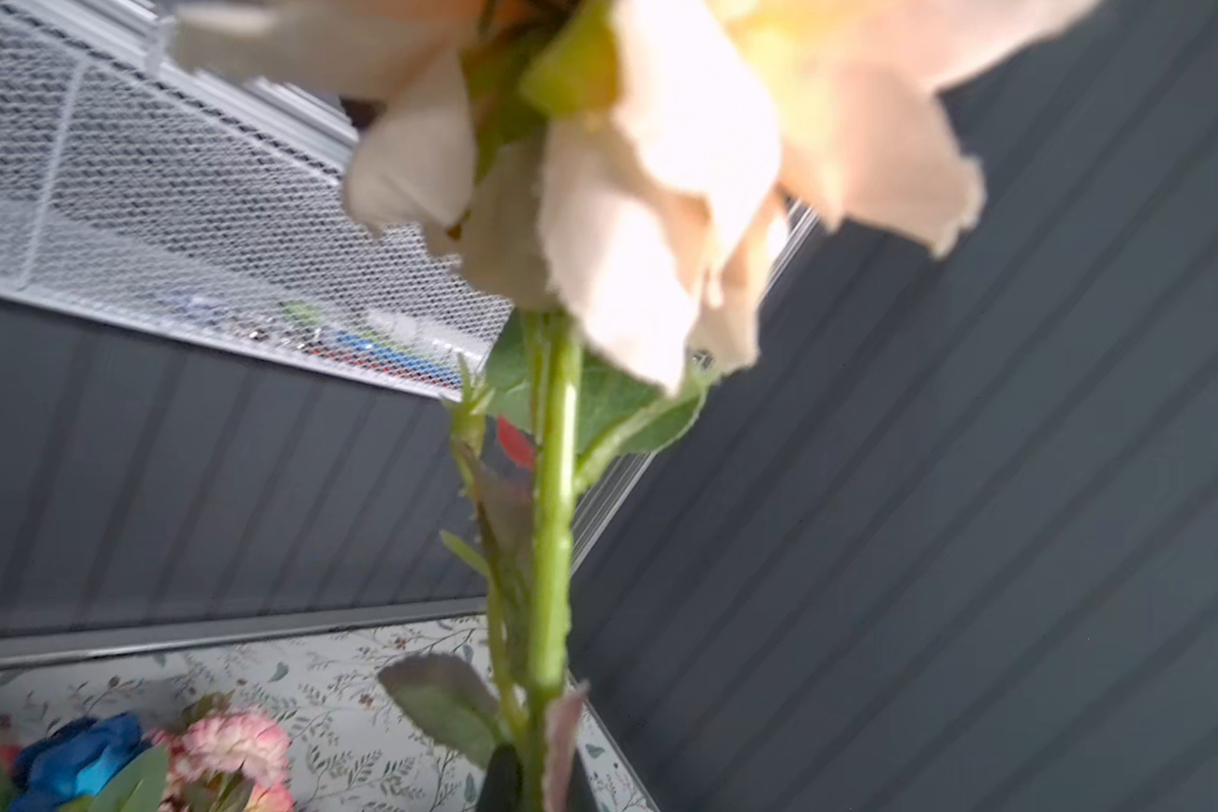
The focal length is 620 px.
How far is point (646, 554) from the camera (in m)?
0.870
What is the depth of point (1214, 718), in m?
0.501
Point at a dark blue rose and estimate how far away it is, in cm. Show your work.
Location: (63, 768)
Opposite edges: (47, 737), (85, 795)
Size in pixels = sqrt((85 - 47)^2 + (795 - 737)^2) = 69 px
Real size: about 3.7 cm
Distance from the camera = focal length * real size / size in pixels = 620 * 3.7 / 69 = 33.2 cm
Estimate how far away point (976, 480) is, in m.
0.624
